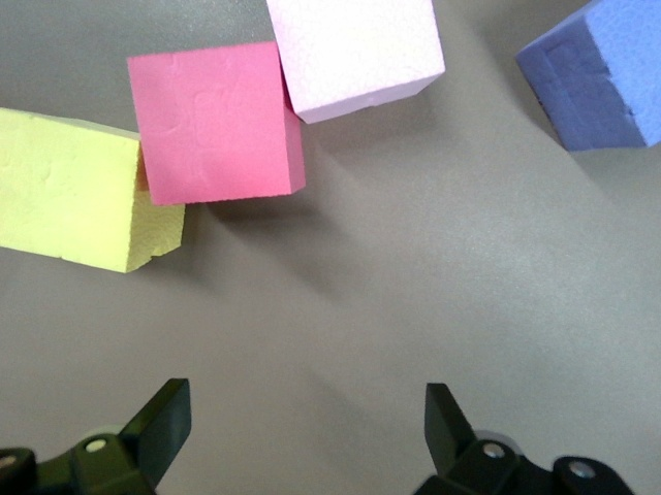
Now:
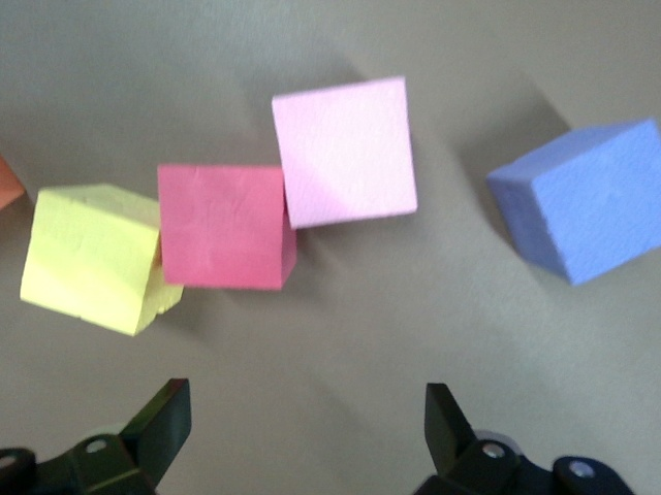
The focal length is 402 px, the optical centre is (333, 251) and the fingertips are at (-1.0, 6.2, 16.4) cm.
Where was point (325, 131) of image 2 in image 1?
out of view
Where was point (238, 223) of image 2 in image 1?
[230, 117]
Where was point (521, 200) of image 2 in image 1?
[567, 55]
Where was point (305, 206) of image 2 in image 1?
[308, 83]
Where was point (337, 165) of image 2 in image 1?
[341, 26]
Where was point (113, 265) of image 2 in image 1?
[90, 190]
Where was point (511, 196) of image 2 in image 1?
[552, 59]
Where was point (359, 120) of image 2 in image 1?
out of view
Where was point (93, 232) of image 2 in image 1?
[62, 153]
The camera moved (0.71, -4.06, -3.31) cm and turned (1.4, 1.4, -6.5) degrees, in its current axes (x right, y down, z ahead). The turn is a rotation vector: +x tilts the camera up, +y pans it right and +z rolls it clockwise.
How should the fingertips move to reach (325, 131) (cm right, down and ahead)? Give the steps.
Same point in image 1: out of view, so can't triangulate
Estimated depth ~ 18.2 cm
Right of the camera = (x - centre x) * depth / focal length = (325 - 333) * 18.2 / 402 = -0.4 cm
Down from the camera = (y - centre y) * depth / focal length = (131 - 251) * 18.2 / 402 = -5.4 cm
From the fingertips = (right, down, depth) - fingertips = (-0.4, -5.4, 18.2) - (-1.0, 6.2, 16.4) = (0.6, -11.6, 1.8) cm
Would the fingertips close on that exact spot? no
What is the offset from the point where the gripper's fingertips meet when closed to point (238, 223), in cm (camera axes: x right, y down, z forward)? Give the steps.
Same point in image 1: (230, 117)
Lens distortion: small
Without the rotation = (230, 117) rotated by (-1.4, -1.4, 6.5) degrees = (236, 116)
Disparity in y = 116 - 223 = -107 px
Pixels from centre = 116 - 251 = -135 px
Depth = (focal length * move down - pixels from centre * move ahead) / disparity = (402 * (-4.06) - (-135) * (-3.31)) / (-107) = (-1632.12 - 446.85) / (-107) = -2078.97 / (-107) = 19.4 cm
Right of the camera = (x - centre x) * depth / focal length = (238 - 333) * 19.4 / 402 = -4.6 cm
Down from the camera = (y - centre y) * depth / focal length = (223 - 251) * 19.4 / 402 = -1.4 cm
From the fingertips = (right, down, depth) - fingertips = (-4.6, -1.4, 19.4) - (-1.0, 6.2, 16.4) = (-3.6, -7.6, 3.0) cm
Would the fingertips close on that exact spot? no
